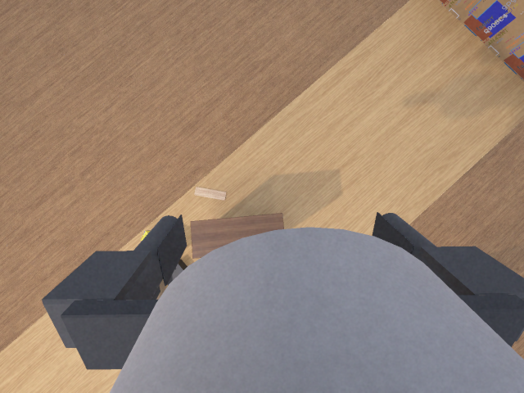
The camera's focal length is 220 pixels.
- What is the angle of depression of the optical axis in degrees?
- 85 deg
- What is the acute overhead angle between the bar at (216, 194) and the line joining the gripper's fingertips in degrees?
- 11 deg
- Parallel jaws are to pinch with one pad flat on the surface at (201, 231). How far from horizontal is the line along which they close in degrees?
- 90 deg
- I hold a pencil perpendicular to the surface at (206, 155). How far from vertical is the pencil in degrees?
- 0 deg
